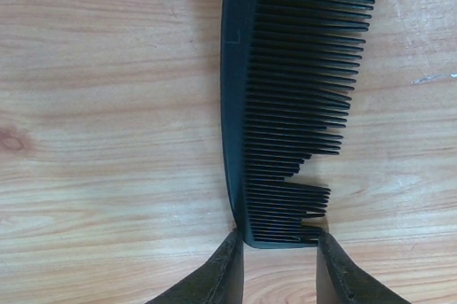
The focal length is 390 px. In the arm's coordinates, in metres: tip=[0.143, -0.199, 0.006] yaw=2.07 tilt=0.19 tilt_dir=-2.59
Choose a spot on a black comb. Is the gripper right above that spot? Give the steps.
Black comb: pixel (295, 19)
Spot straight below the gripper: (281, 240)
Error right in the picture ≈ 0.002 m
Error up in the picture ≈ 0.082 m
Picture right, in the arm's axes = (cos(yaw), sin(yaw)) = (cos(2.07), sin(2.07)) = (-0.479, 0.878)
Picture up, in the arm's axes = (-sin(yaw), cos(yaw)) = (-0.878, -0.479)
Move = error right × picture right + error up × picture up = 0.002 × (-0.479, 0.878) + 0.082 × (-0.878, -0.479) = (-0.073, -0.038) m
New position = tip + move = (0.143, -0.199) + (-0.073, -0.038) = (0.070, -0.237) m
Distance to move = √((-0.073)² + (-0.038)²) = 0.082 m
Lined up (within 0.02 m)? 0.082 ≥ 0.02, so no
